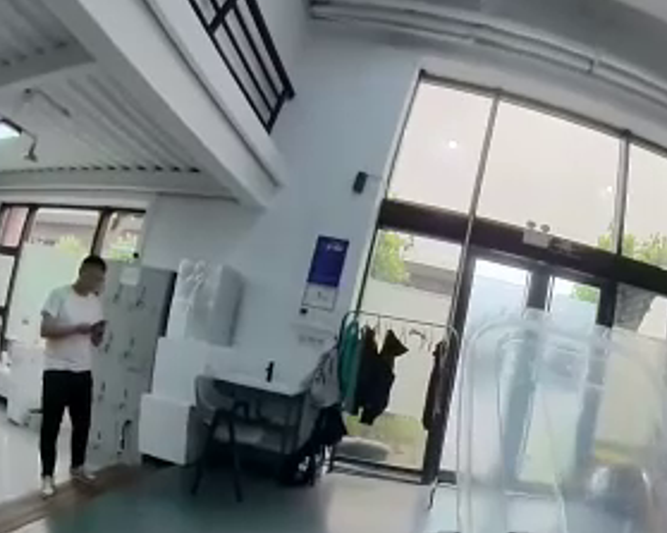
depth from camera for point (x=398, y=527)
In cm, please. 201.4cm.
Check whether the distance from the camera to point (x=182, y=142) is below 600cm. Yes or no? Yes.
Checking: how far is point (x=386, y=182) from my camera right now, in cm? 365.2cm.
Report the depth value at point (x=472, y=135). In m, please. 3.793m.
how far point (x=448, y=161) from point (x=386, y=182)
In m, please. 0.736m.
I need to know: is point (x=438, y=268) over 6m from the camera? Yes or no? No.
